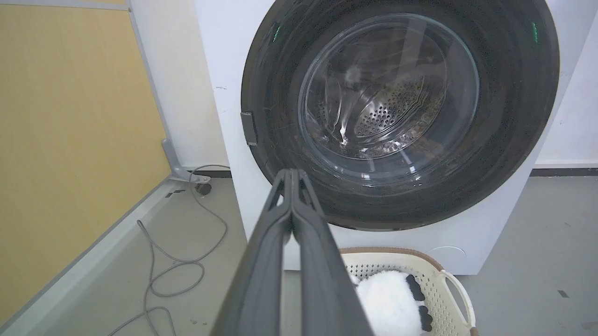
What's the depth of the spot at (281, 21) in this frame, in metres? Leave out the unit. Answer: 0.33
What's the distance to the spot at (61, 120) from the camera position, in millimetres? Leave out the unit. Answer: 633
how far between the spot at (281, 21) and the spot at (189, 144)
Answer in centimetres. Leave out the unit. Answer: 94
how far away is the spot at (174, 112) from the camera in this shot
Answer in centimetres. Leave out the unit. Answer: 104
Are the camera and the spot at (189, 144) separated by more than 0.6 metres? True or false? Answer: true
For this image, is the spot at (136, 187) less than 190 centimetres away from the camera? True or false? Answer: true
